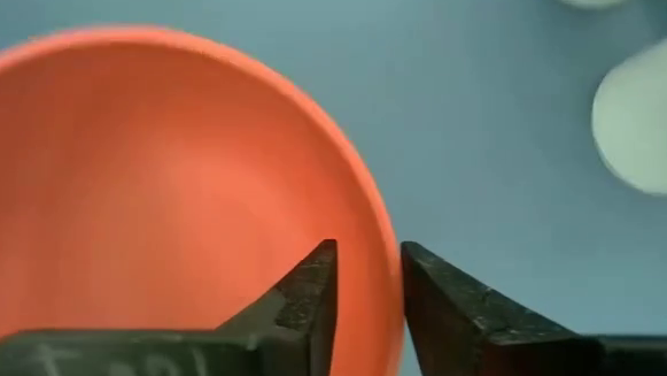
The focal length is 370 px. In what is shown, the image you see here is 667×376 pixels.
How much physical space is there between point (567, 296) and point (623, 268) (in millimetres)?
44

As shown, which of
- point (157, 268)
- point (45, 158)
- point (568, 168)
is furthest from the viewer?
point (568, 168)

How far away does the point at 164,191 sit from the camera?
0.14m

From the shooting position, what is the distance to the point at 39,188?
12.4 cm

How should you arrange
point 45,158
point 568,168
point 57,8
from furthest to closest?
point 568,168
point 57,8
point 45,158

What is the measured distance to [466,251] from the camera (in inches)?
8.60

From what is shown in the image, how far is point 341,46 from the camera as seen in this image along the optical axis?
0.741ft

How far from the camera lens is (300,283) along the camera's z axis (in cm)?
7.5

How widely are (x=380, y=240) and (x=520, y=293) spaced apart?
0.16 metres

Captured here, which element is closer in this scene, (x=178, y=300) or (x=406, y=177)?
(x=178, y=300)

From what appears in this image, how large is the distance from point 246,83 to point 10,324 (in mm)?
114

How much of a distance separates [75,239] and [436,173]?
0.600ft

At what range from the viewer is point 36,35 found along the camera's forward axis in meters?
0.20

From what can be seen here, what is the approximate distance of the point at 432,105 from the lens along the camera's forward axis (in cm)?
22.8

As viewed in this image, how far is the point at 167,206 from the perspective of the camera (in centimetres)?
14.2

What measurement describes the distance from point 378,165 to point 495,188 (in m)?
0.07

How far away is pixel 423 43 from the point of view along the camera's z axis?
0.766ft

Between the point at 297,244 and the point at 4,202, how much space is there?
9.8 centimetres

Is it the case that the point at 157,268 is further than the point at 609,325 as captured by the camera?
No

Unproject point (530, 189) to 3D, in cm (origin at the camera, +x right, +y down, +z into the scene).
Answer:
(12.4, 0.1, 22.9)

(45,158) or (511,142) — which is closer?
(45,158)

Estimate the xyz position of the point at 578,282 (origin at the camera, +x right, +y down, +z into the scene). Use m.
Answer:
(0.152, 0.058, 0.225)

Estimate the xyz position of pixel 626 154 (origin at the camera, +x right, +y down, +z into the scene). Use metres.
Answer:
(0.179, -0.020, 0.222)
